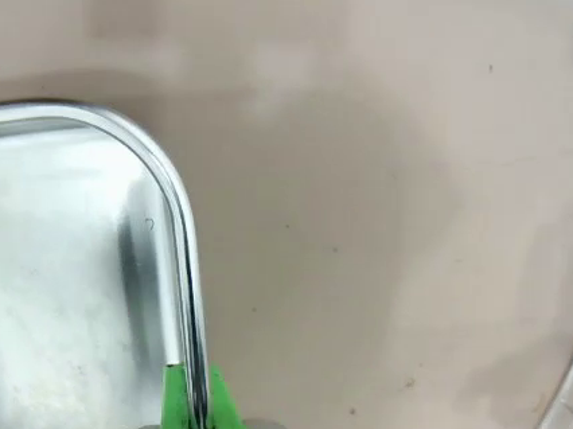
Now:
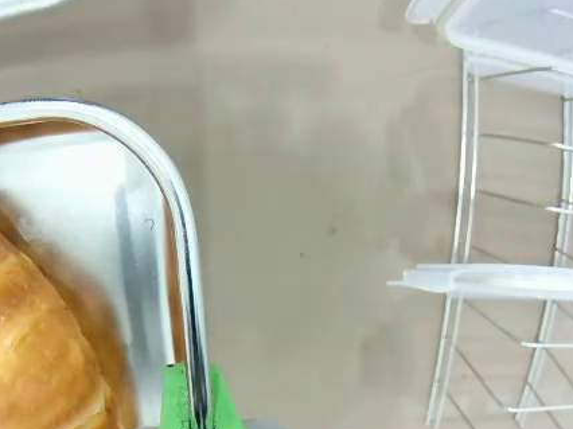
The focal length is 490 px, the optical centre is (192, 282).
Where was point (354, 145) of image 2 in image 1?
[485, 255]
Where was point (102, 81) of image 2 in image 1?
[30, 49]
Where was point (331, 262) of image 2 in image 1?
[392, 423]
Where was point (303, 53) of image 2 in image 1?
[450, 70]
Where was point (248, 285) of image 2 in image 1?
out of view
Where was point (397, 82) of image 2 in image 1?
[571, 161]
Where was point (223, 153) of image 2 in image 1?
[261, 237]
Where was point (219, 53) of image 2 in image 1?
[293, 30]
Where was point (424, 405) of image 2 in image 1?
out of view
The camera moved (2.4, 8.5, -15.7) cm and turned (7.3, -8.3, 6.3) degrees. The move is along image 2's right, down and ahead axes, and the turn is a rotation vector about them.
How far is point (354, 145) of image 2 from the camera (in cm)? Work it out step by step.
Same point in image 1: (485, 255)
Lens distortion: too large to triangulate
Depth by eye: about 30.0 cm
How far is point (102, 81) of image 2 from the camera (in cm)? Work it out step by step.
Same point in image 1: (30, 49)
Lens distortion: too large to triangulate
Depth by eye: about 30.5 cm
